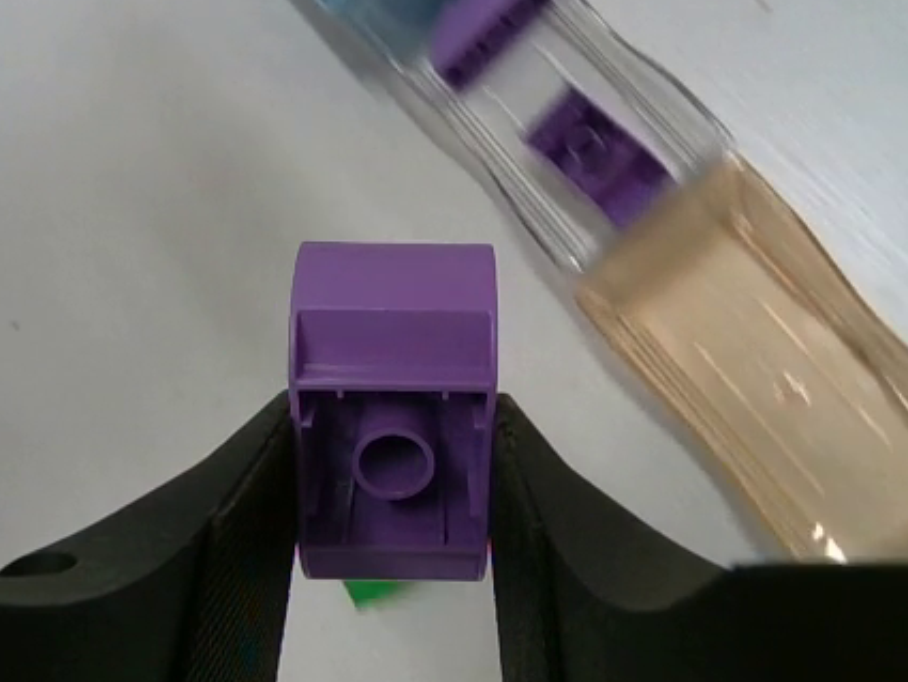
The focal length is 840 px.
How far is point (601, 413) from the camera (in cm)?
37.7
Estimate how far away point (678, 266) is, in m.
0.369
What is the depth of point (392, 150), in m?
0.430
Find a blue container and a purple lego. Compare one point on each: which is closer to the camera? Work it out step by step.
Blue container: at (392, 7), depth ≈ 38.7 cm
Purple lego: at (392, 319), depth ≈ 12.6 cm
Compare the depths: 12.6 < 38.7
Closer: purple lego
